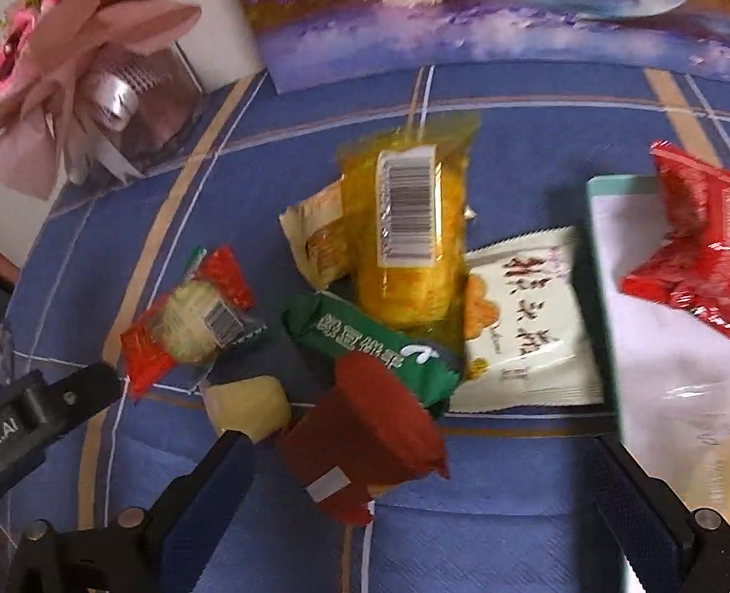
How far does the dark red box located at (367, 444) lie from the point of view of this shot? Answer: 12.5 cm
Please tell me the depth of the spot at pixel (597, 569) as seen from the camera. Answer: 11.6 cm
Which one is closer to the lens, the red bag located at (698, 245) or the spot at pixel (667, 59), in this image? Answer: the red bag located at (698, 245)
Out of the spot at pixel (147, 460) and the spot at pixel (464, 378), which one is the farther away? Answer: the spot at pixel (147, 460)
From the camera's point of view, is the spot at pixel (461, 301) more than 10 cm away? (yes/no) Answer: yes
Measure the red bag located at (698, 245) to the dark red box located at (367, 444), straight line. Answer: 16.0 cm
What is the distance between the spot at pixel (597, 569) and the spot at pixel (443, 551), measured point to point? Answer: 7.1 cm
